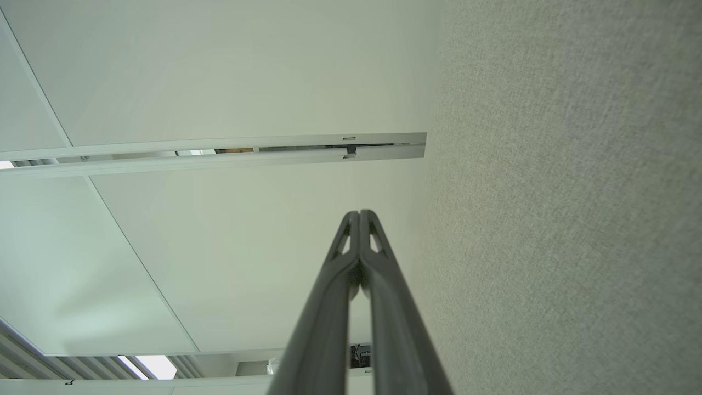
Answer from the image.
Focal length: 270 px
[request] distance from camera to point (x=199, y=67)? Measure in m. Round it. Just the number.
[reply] 0.63
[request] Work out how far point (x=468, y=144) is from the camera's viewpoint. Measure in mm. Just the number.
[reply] 268
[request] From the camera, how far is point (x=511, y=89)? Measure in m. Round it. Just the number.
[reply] 0.20
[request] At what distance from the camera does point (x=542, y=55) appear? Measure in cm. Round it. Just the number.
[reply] 17
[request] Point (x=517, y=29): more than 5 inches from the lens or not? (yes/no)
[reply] yes
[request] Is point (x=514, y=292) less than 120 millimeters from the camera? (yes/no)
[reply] no
